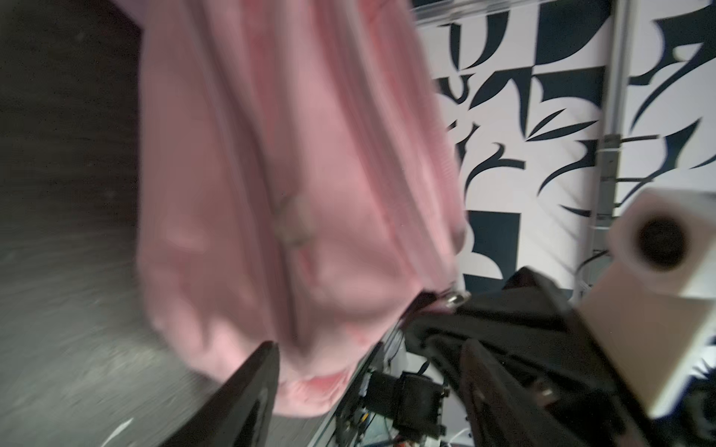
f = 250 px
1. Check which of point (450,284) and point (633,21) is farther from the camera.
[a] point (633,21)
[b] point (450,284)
[a] point (633,21)
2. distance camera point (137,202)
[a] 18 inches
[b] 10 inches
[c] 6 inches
[c] 6 inches
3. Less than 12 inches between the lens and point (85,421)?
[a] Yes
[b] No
[a] Yes
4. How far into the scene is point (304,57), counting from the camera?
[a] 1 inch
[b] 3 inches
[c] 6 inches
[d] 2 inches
[b] 3 inches
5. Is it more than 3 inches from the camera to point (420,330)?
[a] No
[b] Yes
[b] Yes
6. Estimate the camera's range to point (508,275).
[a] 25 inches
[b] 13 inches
[a] 25 inches
